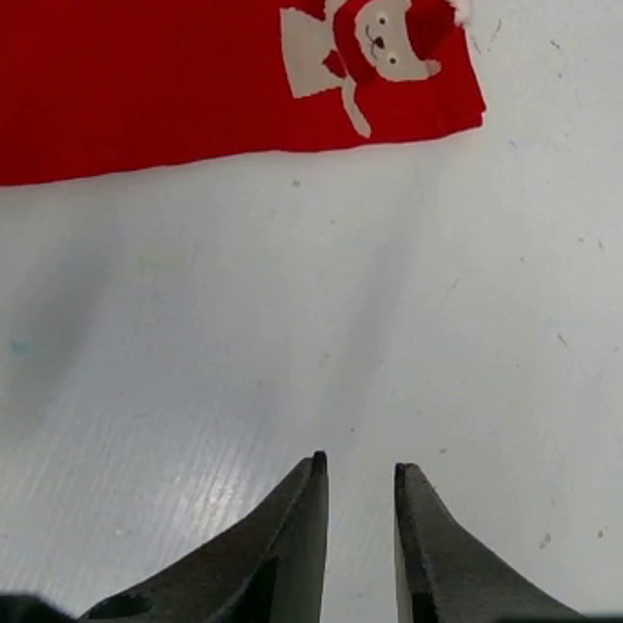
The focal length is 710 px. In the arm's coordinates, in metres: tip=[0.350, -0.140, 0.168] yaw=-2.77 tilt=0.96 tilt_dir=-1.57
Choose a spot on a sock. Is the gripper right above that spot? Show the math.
Sock: at (4, 68)
Going straight down, the gripper lands at: (197, 429)
Error right in the picture ≈ -0.071 m
Error up in the picture ≈ 0.126 m
Picture right, in the arm's axes = (cos(yaw), sin(yaw)) = (cos(-2.77), sin(-2.77)) = (-0.932, -0.363)
Picture up, in the arm's axes = (-sin(yaw), cos(yaw)) = (0.363, -0.932)
Move = error right × picture right + error up × picture up = -0.071 × (-0.932, -0.363) + 0.126 × (0.363, -0.932) = (0.112, -0.092) m
Target = tip + move = (0.350, -0.140) + (0.112, -0.092) = (0.462, -0.232) m
Length of the move = √(0.112² + (-0.092)²) = 0.145 m
Lined up (within 0.02 m)? 0.145 ≥ 0.02, so no
